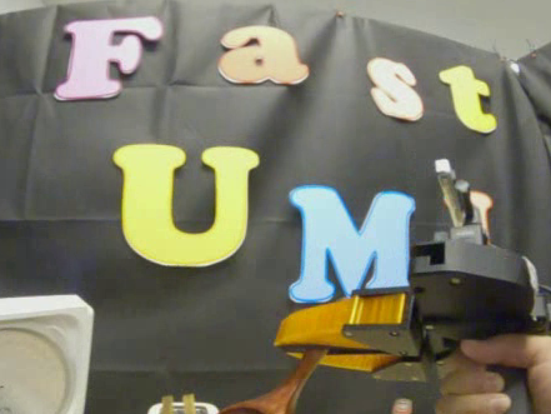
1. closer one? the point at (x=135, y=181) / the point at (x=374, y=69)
the point at (x=135, y=181)
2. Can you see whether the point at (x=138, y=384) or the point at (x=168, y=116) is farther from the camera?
the point at (x=168, y=116)
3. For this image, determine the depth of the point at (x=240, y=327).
918 mm
